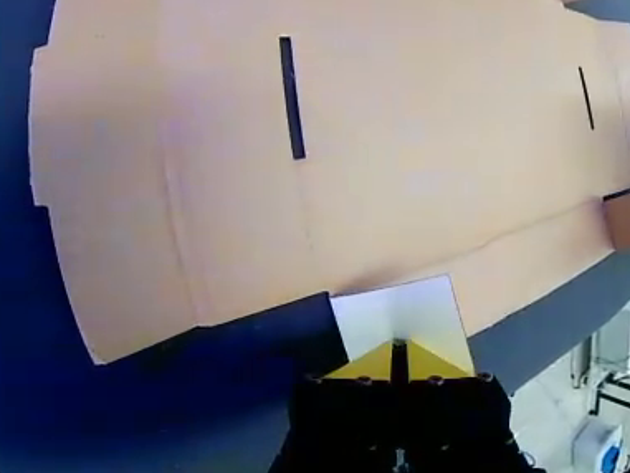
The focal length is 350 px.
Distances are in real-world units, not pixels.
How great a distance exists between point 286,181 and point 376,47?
2.43 inches

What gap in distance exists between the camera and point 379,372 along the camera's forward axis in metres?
0.09

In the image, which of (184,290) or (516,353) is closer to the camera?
(184,290)

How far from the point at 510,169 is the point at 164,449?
19.1 centimetres

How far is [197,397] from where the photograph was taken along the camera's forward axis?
0.11 metres

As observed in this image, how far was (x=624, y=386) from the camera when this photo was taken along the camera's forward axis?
1.25 meters

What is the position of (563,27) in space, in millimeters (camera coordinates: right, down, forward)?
(150, -136, 151)

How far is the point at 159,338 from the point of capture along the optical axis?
10.5 centimetres

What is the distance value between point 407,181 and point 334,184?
0.095ft

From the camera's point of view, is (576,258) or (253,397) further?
(576,258)

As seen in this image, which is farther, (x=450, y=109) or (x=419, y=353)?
(x=450, y=109)

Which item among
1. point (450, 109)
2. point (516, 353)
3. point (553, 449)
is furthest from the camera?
point (553, 449)

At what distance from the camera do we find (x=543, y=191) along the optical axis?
149 millimetres

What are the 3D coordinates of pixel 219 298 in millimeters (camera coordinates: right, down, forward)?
(-32, 20, 109)

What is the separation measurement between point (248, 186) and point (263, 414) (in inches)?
3.19

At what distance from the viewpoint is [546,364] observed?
167 millimetres

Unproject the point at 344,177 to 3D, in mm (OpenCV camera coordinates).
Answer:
(10, -20, 118)

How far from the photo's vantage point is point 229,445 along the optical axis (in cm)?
11.4

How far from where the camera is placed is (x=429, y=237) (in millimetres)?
130

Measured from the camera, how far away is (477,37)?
0.13 metres

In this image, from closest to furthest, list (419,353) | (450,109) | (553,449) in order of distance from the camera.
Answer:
(419,353)
(450,109)
(553,449)

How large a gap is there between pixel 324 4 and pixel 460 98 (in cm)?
6.9

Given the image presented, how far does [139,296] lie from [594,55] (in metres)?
0.29
